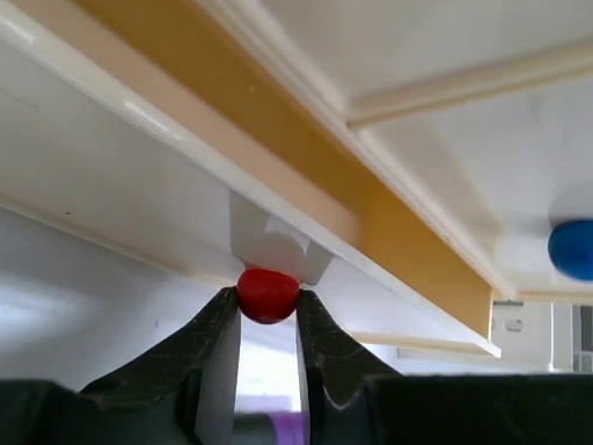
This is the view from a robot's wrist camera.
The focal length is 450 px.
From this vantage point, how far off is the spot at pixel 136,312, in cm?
14.5 cm

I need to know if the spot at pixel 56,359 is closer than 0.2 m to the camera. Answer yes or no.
yes

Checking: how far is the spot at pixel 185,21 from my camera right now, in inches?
2.8 in

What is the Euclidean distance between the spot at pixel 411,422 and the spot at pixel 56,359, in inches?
4.8 in

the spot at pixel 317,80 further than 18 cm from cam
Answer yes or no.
no

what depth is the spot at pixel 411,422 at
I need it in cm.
3.1 cm

